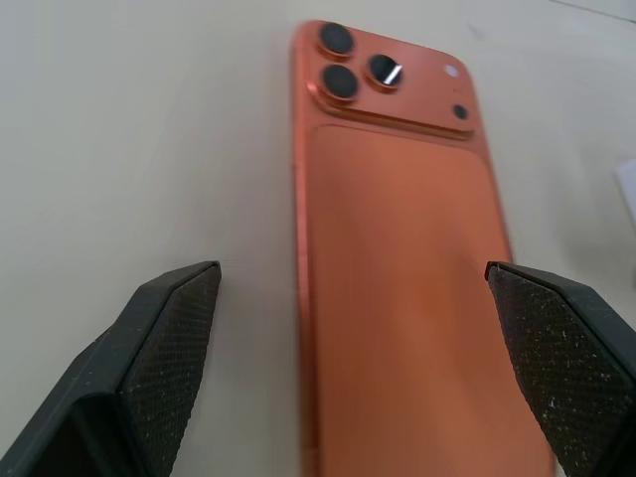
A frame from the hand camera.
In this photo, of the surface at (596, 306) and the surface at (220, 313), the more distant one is the surface at (220, 313).
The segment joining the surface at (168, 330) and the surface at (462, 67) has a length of 146 mm.
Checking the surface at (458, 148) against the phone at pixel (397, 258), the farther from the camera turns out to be the surface at (458, 148).
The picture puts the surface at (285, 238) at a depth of 114 mm.
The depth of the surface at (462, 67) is 154 mm.
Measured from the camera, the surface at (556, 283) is 76 mm away.
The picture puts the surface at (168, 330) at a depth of 69 mm.
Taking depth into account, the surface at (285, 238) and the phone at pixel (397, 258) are 32 mm apart.
